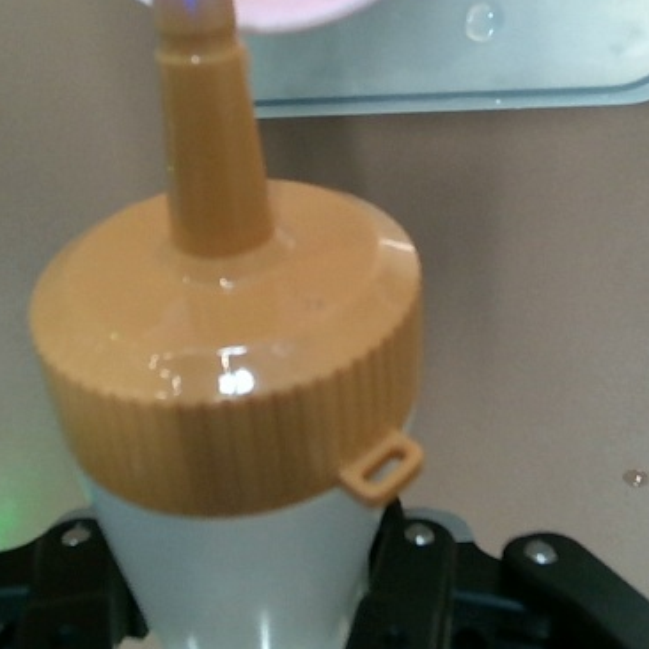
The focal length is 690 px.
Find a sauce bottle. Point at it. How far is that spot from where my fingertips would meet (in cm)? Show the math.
Where the fingertips would meet: pixel (283, 478), depth ~ 16.4 cm
Sauce bottle: pixel (227, 509), depth ~ 7.0 cm
Forward = object depth - fingertip depth = 7.0 - 16.4 = -9.4 cm
Right of the fingertips ~ 0.0 cm
Down from the fingertips ~ -3.1 cm
Distance = sqrt(forward**2 + right**2 + down**2) = sqrt((-9.4)**2 + 0.0**2 + (-3.1)**2) = 9.9 cm
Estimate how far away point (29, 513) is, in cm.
40.1
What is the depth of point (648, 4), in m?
0.163
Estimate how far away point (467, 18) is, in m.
0.174
